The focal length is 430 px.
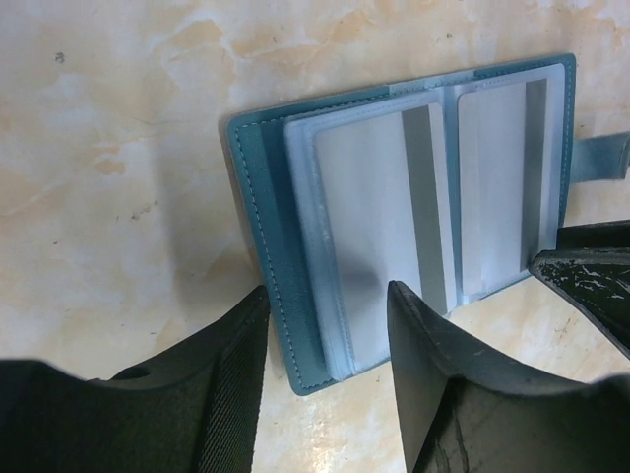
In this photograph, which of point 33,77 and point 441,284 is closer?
point 33,77

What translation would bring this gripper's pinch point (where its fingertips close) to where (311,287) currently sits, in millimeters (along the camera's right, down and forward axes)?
(-6, -2, 0)

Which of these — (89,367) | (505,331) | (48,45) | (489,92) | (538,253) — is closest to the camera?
(48,45)

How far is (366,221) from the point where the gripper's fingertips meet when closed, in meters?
0.03

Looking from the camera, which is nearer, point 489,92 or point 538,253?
point 489,92

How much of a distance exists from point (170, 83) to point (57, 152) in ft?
0.12

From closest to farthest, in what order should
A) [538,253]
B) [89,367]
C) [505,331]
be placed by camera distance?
[89,367], [538,253], [505,331]

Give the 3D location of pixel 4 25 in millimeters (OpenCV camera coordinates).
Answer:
(-75, -51, 104)

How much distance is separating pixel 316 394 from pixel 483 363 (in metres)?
0.11

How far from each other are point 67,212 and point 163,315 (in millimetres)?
43

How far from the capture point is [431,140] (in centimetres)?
15.4

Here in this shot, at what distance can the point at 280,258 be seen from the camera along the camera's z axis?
0.477 ft

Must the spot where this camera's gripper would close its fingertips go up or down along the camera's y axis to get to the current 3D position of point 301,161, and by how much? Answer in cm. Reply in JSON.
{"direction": "up", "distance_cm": 4.3}

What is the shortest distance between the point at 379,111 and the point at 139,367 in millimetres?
105

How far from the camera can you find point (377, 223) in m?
0.15

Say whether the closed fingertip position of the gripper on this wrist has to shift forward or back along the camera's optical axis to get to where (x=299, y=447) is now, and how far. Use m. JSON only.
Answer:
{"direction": "forward", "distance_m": 0.032}

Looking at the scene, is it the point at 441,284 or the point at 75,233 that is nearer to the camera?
the point at 75,233

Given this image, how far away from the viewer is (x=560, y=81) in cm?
18.1

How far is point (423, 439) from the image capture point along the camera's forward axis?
8.7 cm

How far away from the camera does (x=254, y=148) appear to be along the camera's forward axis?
134 mm

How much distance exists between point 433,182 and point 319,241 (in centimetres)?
5.1

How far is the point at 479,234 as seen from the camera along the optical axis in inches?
7.02

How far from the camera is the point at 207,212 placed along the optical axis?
0.451 ft

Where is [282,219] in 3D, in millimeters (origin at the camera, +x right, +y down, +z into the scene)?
(-11, -6, 141)

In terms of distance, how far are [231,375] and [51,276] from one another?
0.07 metres

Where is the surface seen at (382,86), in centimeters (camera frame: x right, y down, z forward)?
(2.4, -5.4, 15.1)

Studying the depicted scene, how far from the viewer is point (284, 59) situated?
13.5 centimetres
